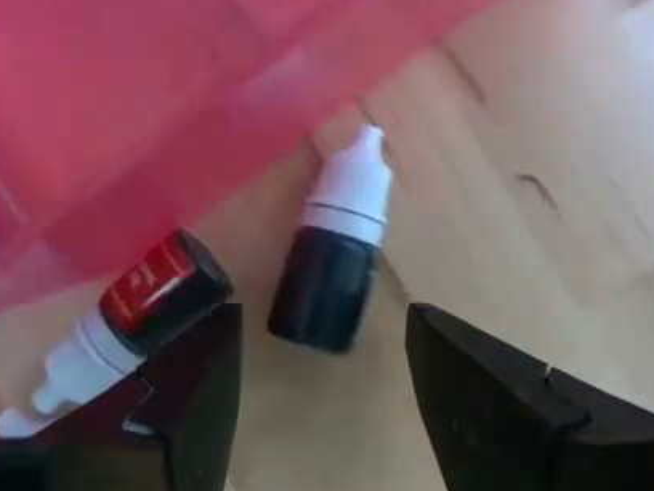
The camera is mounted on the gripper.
In its own camera frame, must the tool tip rise or drop to point straight at the white cap @ (351,191)?
up
Estimate the straight-line distance from the gripper tips to the red-labelled bottle @ (153,304). Measure in cm. Leave out the unit.
3.9
How far past the fingertips, in the pointing direction, is the white cap @ (351,191), in cm? Leave out the unit.
1.4
